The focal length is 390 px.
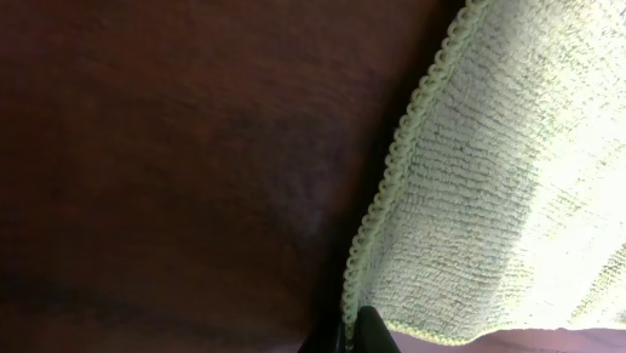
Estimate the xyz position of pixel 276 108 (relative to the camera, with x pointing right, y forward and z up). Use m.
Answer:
(-0.006, 0.065, 0.011)

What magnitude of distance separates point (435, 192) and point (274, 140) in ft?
0.14

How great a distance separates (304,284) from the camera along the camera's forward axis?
0.09 m

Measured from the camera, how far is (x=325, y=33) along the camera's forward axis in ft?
0.21

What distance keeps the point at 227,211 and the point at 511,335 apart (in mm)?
139

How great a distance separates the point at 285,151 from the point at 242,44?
0.02 meters

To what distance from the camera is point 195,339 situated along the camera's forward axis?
0.256 ft

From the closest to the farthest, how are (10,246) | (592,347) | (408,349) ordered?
(10,246)
(408,349)
(592,347)

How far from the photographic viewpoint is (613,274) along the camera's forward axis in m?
0.17

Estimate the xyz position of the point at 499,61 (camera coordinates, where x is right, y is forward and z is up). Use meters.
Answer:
(0.040, 0.081, 0.025)

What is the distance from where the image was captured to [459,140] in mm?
86

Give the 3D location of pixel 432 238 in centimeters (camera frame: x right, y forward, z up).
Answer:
(3.0, 9.6, -1.5)

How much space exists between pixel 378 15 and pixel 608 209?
0.13 m

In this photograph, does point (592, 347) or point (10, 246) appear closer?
point (10, 246)

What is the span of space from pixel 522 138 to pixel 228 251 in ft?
0.25

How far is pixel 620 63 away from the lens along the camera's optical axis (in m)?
0.10

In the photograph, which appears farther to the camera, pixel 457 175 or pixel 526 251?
pixel 526 251

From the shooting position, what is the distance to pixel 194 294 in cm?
7.4

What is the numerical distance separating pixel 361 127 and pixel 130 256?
0.04m

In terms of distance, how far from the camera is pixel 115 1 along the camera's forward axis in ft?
0.17

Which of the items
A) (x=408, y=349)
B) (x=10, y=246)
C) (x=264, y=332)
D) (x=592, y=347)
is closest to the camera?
(x=10, y=246)

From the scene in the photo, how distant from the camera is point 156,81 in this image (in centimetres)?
5.6

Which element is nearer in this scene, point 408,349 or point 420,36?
point 420,36
